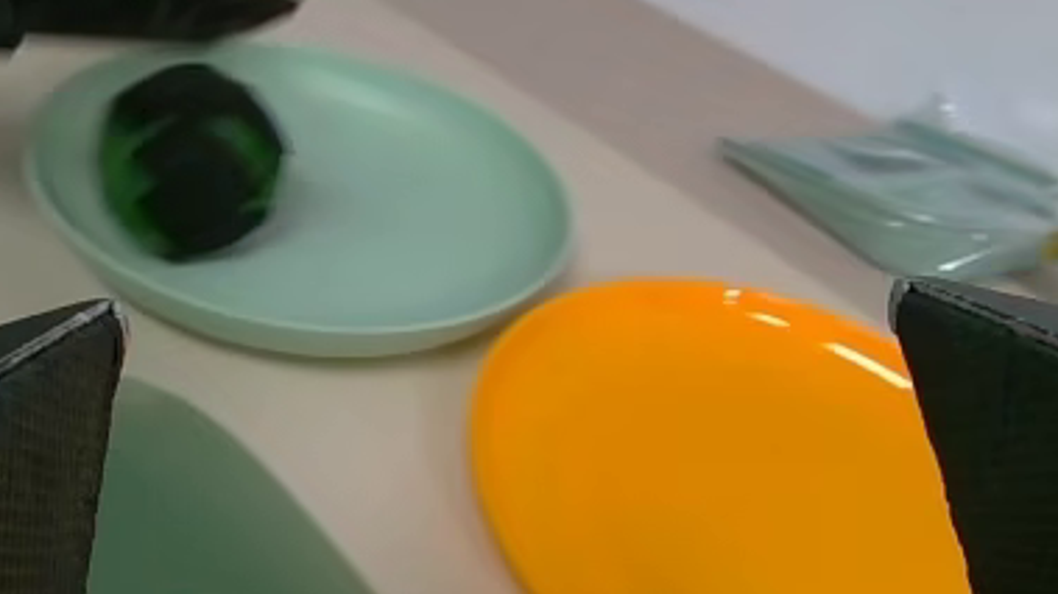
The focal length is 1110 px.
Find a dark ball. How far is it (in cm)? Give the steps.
Pixel: (191, 157)
Edge pixels: (131, 85), (245, 236)
Size in pixels = sqrt((245 - 131)**2 + (236 - 85)**2) = 189 px
True size ~ 6.6 cm
Distance = focal length * true size / size in pixels = 1110 * 6.6 / 189 = 38.8 cm
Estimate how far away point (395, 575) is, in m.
0.29
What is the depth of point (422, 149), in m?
0.49
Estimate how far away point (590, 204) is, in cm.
49.1
